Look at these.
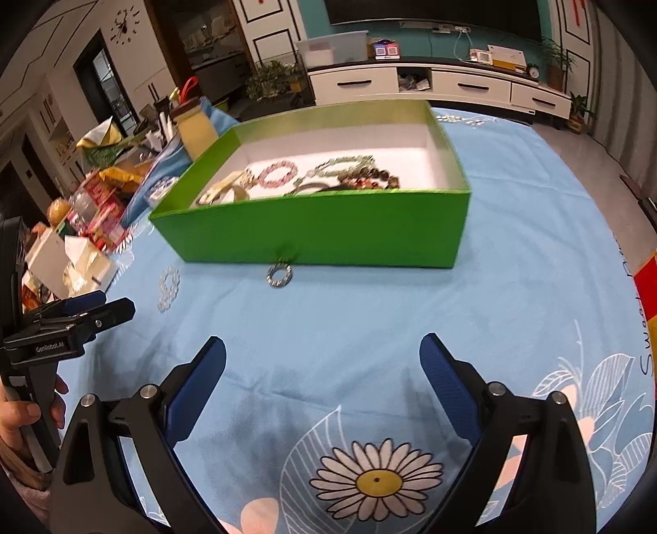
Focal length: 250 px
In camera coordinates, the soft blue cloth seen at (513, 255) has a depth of 0.17 m.
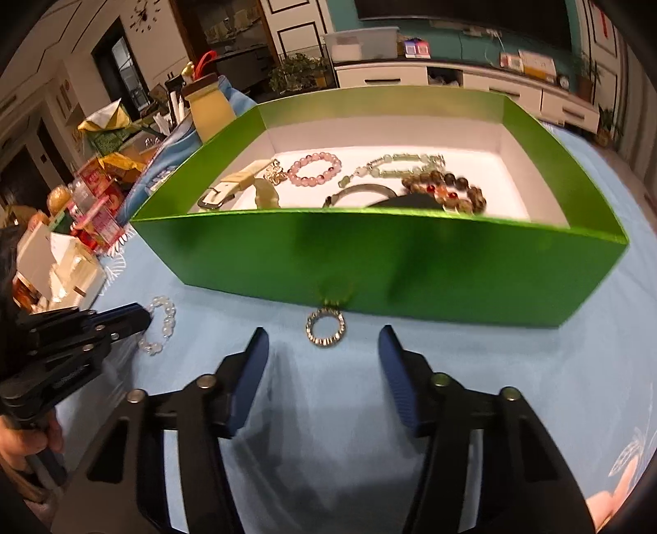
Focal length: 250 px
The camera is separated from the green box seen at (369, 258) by 0.10 m.
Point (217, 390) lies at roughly 0.07 m from the camera.
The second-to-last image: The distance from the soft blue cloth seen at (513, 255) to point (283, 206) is 0.19 m.
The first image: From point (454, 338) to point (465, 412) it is 0.09 m.
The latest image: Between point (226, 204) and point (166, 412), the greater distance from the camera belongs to point (226, 204).
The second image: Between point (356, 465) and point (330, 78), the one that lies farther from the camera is point (330, 78).
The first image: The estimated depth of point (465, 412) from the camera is 0.07 m.
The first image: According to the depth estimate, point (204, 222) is 0.19 m from the camera.
